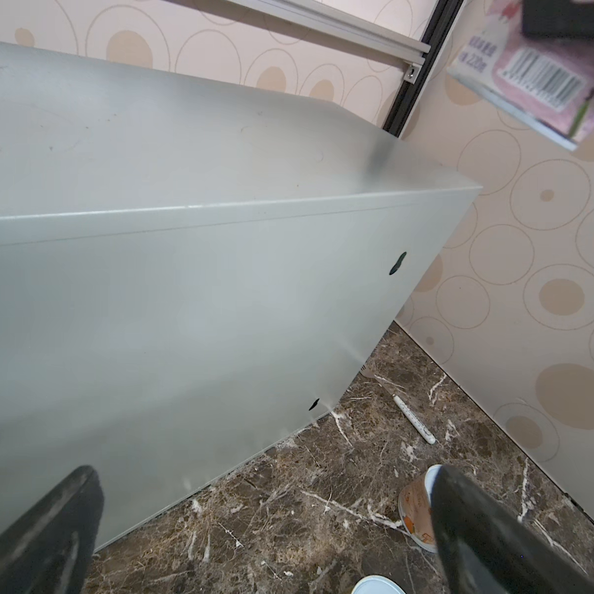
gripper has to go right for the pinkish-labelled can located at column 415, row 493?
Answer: Yes
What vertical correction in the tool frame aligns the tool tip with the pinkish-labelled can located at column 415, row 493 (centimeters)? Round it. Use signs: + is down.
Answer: 30
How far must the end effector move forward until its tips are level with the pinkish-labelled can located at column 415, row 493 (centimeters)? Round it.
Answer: 20
